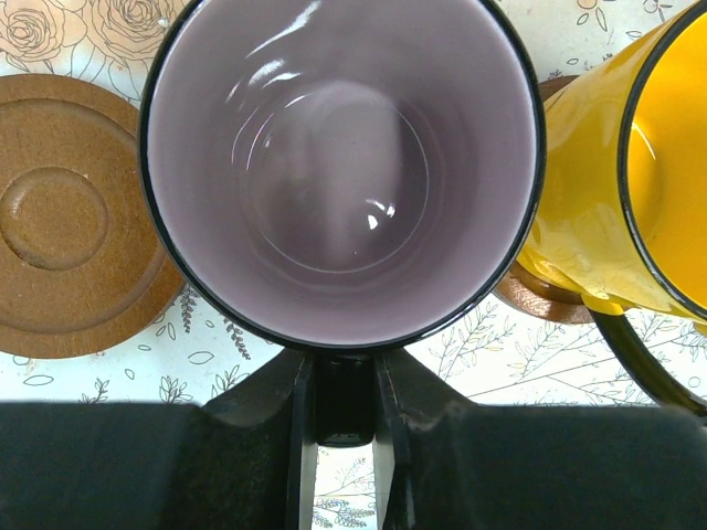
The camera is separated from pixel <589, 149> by 11.3cm.
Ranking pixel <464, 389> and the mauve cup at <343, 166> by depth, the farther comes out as pixel <464, 389>.
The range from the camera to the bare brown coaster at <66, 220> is 16.9cm.
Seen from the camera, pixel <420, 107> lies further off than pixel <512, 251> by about 2.4cm.
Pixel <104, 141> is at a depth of 16.5cm.
